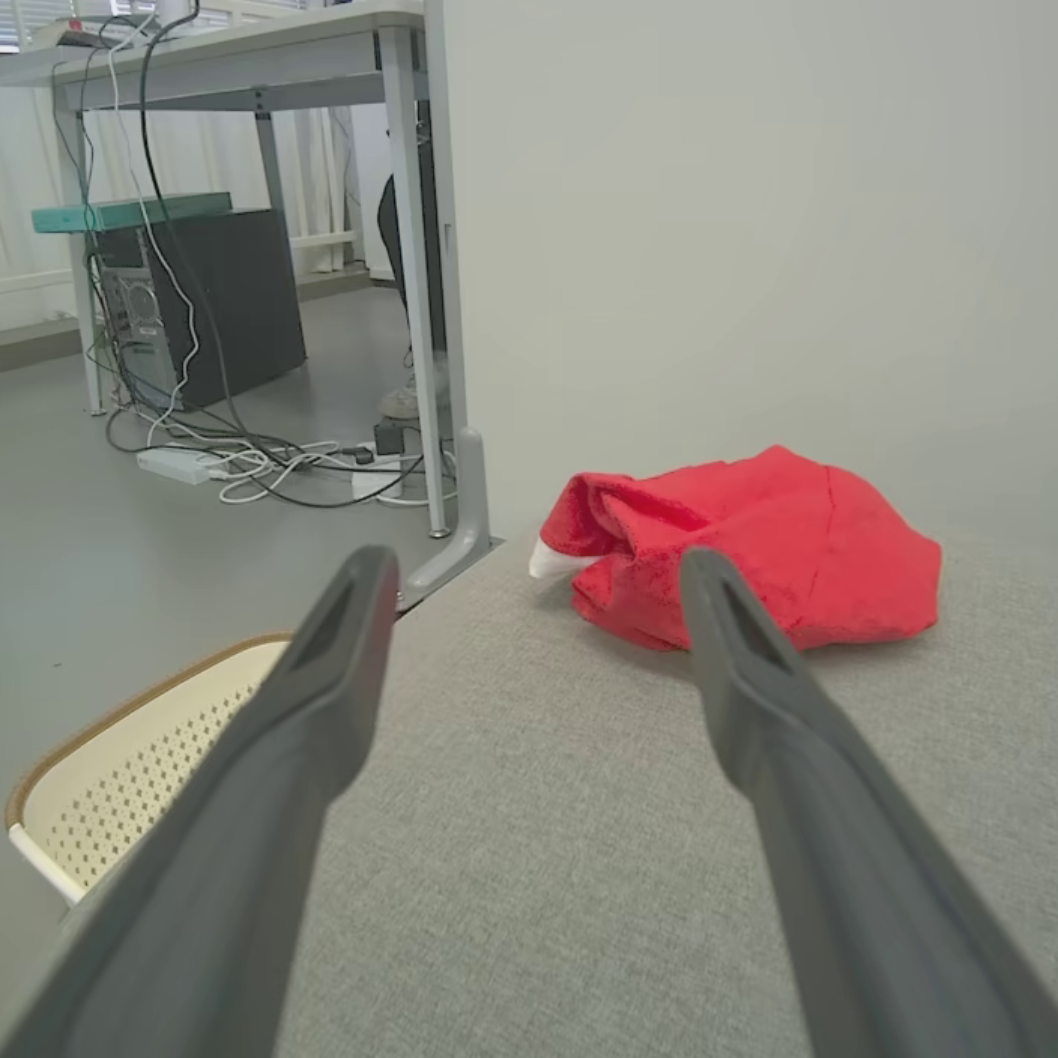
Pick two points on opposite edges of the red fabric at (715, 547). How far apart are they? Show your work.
True size: about 19.2 cm
Edges: (552, 547), (938, 547)
Size in pixels = 938 - 552 = 386 px
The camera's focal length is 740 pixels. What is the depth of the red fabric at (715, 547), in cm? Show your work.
Distance from the camera = focal length * true size / size in pixels = 740 * 19.2 / 386 = 36.8 cm
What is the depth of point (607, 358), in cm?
89.8
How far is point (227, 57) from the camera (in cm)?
122.3
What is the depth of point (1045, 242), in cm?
62.6
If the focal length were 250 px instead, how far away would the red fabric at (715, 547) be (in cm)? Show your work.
Distance from the camera = focal length * true size / size in pixels = 250 * 19.2 / 386 = 12.4 cm
